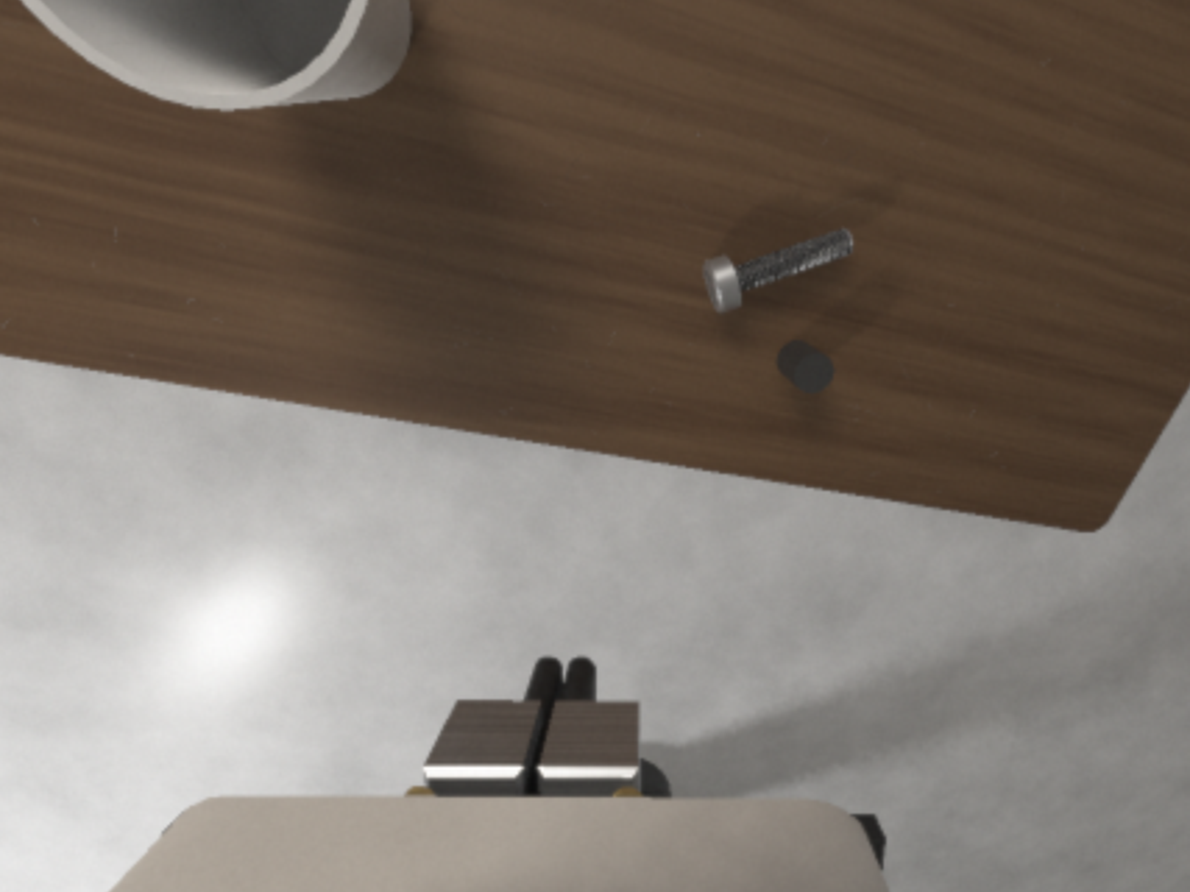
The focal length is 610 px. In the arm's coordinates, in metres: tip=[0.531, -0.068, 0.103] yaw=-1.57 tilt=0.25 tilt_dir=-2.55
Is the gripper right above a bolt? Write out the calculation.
Bolt: at (770, 266)
Where the gripper would land: (561, 438)
Offset right in the picture ≈ 0.091 m
Offset up in the picture ≈ 0.081 m
Picture right, in the arm's axes = (cos(yaw), sin(yaw)) = (cos(-1.57), sin(-1.57)) = (0.001, -1.000)
Picture up, in the arm's axes = (-sin(yaw), cos(yaw)) = (1.000, 0.001)
Move = offset right × picture right + offset up × picture up = 0.091 × (0.001, -1.000) + 0.081 × (1.000, 0.001) = (0.081, -0.091) m
New position = tip + move = (0.531, -0.068) + (0.081, -0.091) = (0.612, -0.159) m
Distance to move = √(0.081² + (-0.091)²) = 0.122 m
Lined up (within 0.02 m)? 0.122 ≥ 0.02, so no
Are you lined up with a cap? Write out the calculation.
Cap: at (806, 366)
Where the gripper would land: (561, 438)
Offset right in the picture ≈ 0.109 m
Offset up in the picture ≈ 0.039 m
Picture right, in the arm's axes = (cos(yaw), sin(yaw)) = (cos(-1.57), sin(-1.57)) = (0.001, -1.000)
Picture up, in the arm's axes = (-sin(yaw), cos(yaw)) = (1.000, 0.001)
Move = offset right × picture right + offset up × picture up = 0.109 × (0.001, -1.000) + 0.039 × (1.000, 0.001) = (0.039, -0.109) m
New position = tip + move = (0.531, -0.068) + (0.039, -0.109) = (0.570, -0.177) m
Distance to move = √(0.039² + (-0.109)²) = 0.116 m
Lined up (within 0.02 m)? 0.116 ≥ 0.02, so no
